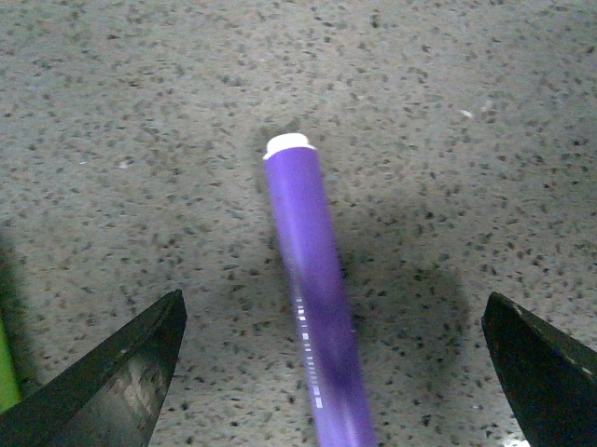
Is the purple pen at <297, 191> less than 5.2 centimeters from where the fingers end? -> yes
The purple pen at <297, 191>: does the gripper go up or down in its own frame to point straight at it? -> up
